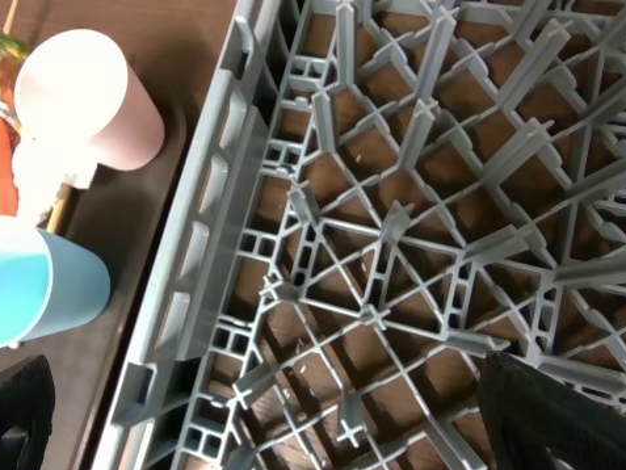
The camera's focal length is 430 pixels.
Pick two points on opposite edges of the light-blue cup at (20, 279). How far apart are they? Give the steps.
True size: about 7.4 cm
Edge pixels: (3, 216), (36, 337)
Size in pixels = sqrt((36 - 3)^2 + (337 - 216)^2) = 125 px
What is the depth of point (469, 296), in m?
0.263
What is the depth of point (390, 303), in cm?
27.0
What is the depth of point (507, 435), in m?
0.078
